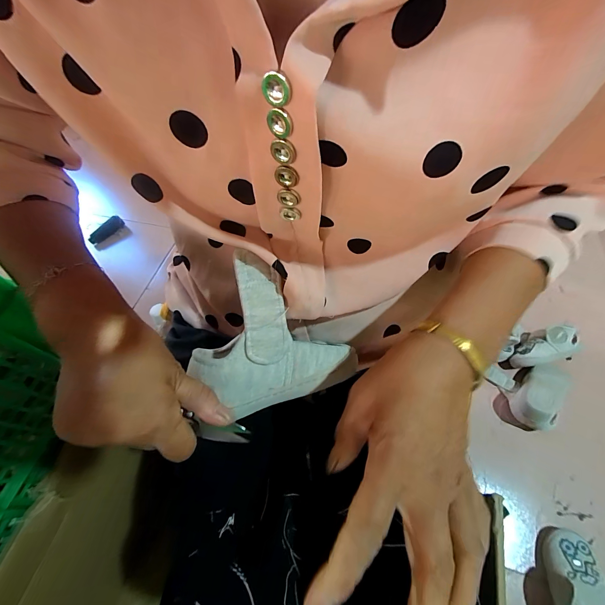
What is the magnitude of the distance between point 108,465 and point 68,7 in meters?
0.51

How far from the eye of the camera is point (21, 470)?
1.141 ft

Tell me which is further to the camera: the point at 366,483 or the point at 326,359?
the point at 326,359

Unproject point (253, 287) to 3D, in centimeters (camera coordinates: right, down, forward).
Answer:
(-3.7, -1.1, 22.7)

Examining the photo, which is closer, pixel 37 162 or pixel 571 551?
pixel 37 162

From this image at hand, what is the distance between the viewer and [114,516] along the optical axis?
0.47 metres

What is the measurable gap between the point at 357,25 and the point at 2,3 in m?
0.16

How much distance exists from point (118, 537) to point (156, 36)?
2.154 ft

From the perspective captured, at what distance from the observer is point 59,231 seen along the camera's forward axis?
0.22m

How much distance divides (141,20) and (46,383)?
1.322ft

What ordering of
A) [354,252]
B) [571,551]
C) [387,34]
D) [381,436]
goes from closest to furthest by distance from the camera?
[387,34], [381,436], [354,252], [571,551]

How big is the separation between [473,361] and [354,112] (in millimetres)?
151

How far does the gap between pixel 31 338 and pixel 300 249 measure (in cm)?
31.8

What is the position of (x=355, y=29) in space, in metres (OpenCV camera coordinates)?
(0.020, -0.106, 0.118)

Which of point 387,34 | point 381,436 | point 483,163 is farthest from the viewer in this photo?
point 381,436

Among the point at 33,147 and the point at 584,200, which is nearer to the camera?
the point at 584,200

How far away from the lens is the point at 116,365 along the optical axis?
197 millimetres

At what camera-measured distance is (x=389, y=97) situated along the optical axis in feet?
0.42

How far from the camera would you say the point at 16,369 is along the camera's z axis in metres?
0.33

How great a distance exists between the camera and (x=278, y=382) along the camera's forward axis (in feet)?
0.81

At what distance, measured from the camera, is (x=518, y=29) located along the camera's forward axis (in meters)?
0.12

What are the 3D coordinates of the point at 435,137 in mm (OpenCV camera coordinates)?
(60, -75, 138)

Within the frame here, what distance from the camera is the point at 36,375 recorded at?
1.153ft
